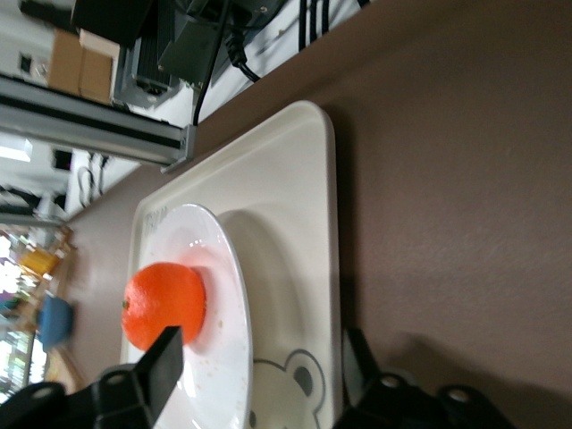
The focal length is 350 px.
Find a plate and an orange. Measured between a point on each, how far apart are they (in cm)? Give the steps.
Plate: at (209, 398), depth ≈ 23.7 cm
Orange: at (165, 297), depth ≈ 23.6 cm
Offset in the image plane ≈ 7.6 cm
Depth offset = 23.7 − 23.6 = 0.1 cm
Straight-line distance = √(offset in the image plane² + depth offset²) = √(7.6² + 0.1²) = 7.6 cm
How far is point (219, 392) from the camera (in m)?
0.228
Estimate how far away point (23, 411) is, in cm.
9.5
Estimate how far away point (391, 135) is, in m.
0.171
